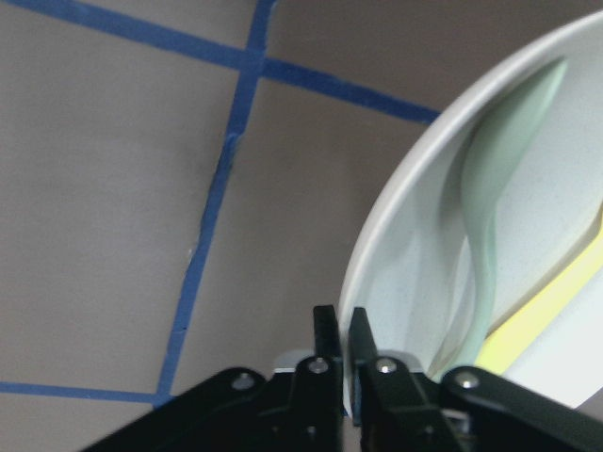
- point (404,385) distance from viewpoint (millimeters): 102
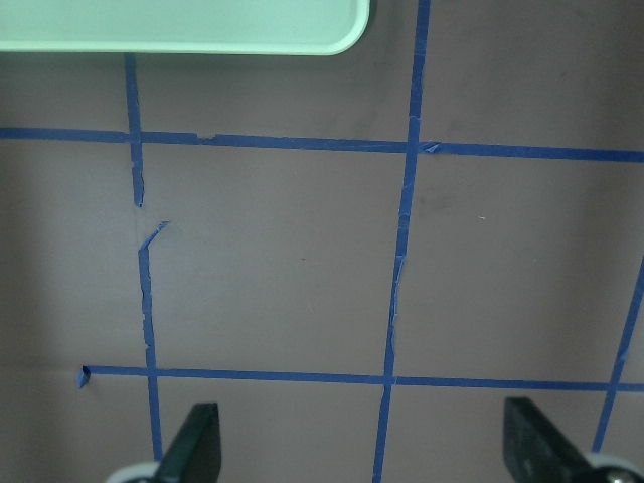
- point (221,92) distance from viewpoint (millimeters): 393
